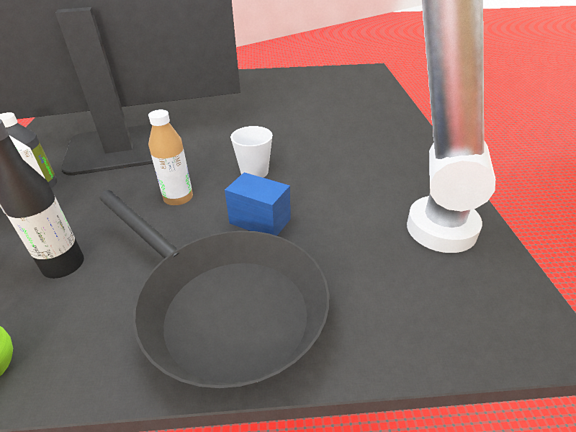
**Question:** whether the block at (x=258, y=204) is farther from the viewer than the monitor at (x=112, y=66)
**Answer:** no

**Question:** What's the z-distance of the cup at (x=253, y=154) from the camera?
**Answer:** 723 millimeters

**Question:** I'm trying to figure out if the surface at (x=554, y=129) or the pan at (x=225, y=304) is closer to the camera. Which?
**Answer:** the pan at (x=225, y=304)

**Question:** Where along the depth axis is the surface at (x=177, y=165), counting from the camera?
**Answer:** 666 millimeters

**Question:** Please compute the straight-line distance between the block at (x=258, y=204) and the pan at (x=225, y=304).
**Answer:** 160 millimeters

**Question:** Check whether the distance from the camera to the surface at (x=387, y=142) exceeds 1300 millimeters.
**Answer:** no

